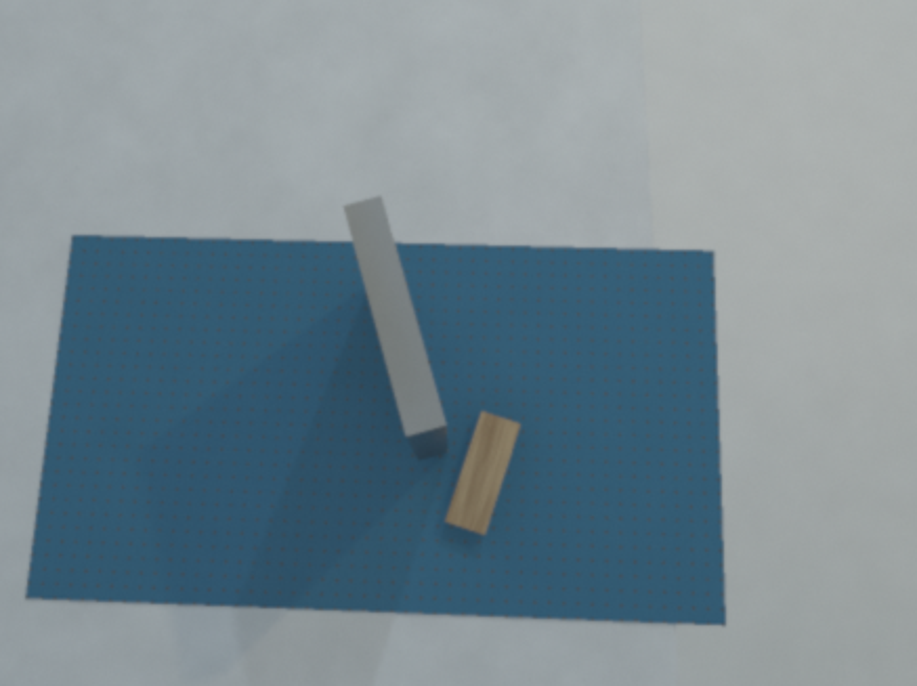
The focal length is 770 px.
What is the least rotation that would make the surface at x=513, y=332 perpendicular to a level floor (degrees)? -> about 90°
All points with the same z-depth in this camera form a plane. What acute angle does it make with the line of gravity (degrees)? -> about 76°
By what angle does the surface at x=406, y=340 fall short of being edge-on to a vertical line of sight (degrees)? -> about 90°
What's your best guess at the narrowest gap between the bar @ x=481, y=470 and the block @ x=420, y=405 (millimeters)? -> about 14 mm
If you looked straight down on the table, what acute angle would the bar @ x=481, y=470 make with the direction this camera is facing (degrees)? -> about 18°
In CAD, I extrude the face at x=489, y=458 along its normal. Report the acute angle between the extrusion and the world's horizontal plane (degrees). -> about 90°
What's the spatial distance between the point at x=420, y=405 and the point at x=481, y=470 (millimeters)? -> about 138 mm
